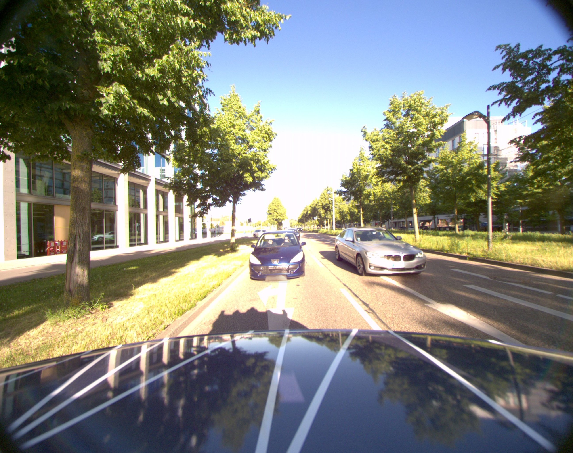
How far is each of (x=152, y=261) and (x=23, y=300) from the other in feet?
18.1

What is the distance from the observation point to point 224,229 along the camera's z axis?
2180 inches

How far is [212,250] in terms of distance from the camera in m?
15.3

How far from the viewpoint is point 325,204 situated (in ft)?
136

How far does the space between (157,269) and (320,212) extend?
1856 inches

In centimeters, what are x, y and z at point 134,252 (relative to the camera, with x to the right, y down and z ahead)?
(-1148, 179, 1507)

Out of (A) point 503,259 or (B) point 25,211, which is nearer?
(A) point 503,259

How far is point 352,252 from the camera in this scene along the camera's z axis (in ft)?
22.6

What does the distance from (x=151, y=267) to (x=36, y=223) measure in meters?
13.2

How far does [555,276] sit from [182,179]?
51.0ft

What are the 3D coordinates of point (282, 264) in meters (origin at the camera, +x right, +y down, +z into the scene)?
(-0.14, 1.01, 5.72)

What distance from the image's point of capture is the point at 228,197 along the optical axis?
16502mm

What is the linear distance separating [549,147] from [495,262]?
13.1 feet

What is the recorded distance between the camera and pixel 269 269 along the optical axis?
5.61 metres

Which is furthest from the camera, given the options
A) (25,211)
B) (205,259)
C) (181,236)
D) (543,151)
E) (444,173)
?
(181,236)

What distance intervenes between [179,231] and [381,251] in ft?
112

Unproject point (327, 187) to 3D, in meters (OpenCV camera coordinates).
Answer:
(8.75, -8.98, 43.61)

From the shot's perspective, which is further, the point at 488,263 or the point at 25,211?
the point at 25,211

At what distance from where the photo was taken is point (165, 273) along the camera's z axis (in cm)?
759

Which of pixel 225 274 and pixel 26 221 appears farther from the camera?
pixel 26 221

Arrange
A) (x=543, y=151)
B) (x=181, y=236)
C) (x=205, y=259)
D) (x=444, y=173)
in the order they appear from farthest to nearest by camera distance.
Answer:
(x=181, y=236) → (x=444, y=173) → (x=205, y=259) → (x=543, y=151)

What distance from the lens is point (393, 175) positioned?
552 inches

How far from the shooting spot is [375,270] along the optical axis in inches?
233
